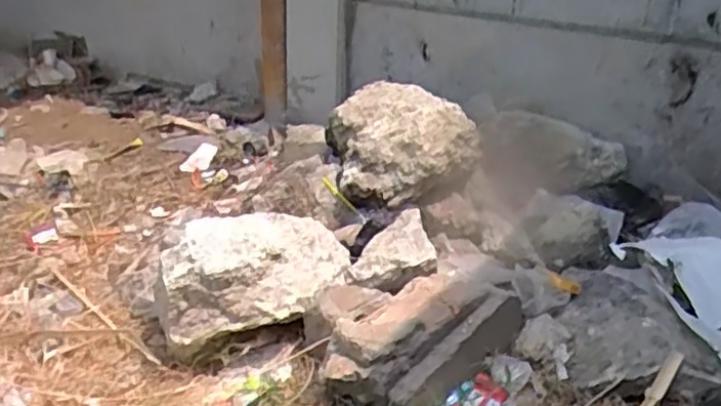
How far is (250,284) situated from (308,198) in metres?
0.380

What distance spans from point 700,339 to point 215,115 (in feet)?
4.724

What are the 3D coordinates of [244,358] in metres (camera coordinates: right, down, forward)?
(-0.207, 0.277, 1.204)

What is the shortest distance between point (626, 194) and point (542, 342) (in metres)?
0.566

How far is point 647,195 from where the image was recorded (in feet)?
4.975

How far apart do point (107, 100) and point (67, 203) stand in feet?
2.375

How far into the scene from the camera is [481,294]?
1.131m

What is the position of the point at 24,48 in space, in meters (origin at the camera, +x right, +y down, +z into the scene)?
(-1.188, -0.544, 2.385)

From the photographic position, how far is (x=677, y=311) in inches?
48.90

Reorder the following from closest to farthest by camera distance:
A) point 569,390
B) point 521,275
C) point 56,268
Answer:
point 569,390
point 521,275
point 56,268

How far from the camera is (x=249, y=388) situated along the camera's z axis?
1157 millimetres

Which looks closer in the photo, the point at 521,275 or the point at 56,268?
the point at 521,275

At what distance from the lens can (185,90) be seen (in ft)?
7.450

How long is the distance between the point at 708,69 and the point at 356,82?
0.925m

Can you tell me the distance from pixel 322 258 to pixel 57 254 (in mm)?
606

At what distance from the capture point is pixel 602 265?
1422 millimetres

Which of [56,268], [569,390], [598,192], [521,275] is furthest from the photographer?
[598,192]

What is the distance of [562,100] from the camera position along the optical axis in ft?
5.509

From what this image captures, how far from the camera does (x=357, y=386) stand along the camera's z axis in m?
1.055

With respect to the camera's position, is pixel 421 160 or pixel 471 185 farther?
pixel 471 185

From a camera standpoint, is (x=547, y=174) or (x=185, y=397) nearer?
(x=185, y=397)

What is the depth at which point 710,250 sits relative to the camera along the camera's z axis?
1314 millimetres

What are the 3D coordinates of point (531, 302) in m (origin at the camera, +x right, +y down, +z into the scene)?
(0.309, 0.181, 1.224)
